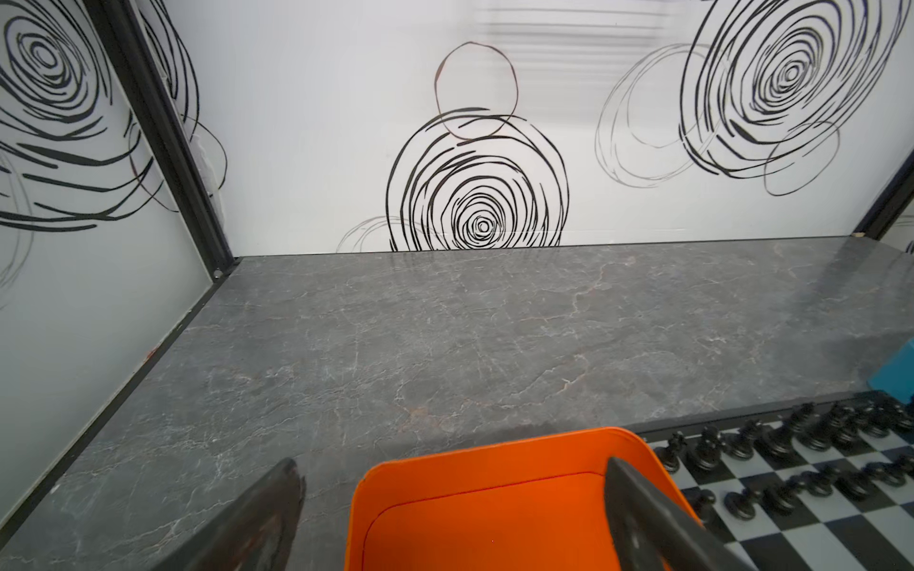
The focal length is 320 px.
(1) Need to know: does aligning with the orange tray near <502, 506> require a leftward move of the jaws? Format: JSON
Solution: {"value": false}
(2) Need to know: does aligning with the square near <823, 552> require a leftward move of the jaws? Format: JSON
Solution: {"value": false}
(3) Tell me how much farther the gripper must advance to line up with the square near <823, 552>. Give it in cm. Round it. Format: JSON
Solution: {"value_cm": 4}
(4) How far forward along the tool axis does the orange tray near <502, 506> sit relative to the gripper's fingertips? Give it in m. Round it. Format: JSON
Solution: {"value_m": 0.07}
